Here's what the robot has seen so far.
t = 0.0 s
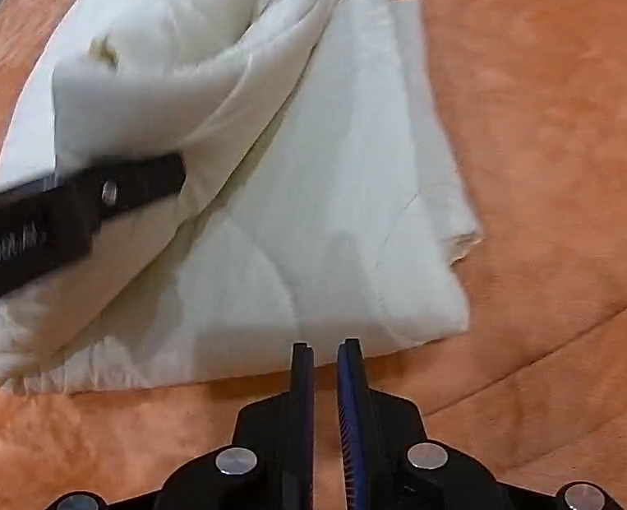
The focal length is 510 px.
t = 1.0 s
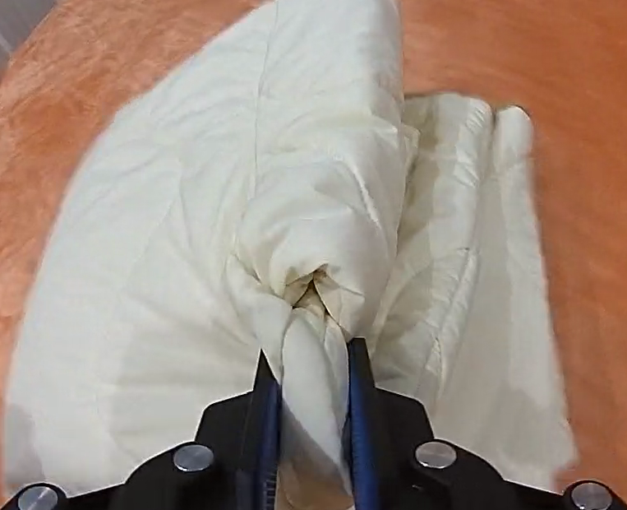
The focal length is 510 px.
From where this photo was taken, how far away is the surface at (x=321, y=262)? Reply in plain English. 0.128m from the camera.
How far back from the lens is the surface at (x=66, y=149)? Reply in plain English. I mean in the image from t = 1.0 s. 0.520m, roughly.
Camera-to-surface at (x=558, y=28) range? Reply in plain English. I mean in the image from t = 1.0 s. Close to 0.392m.
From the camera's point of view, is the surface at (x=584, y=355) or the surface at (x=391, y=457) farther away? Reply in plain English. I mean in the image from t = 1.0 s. It would be the surface at (x=584, y=355).
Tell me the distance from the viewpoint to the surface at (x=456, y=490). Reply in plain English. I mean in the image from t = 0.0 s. Its depth is about 0.068m.
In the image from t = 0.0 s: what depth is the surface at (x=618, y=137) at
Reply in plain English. Estimated at 0.237m.
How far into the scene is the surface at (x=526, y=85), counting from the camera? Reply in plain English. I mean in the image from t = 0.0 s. About 0.275m.
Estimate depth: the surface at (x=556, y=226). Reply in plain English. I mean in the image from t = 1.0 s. Approximately 0.290m.
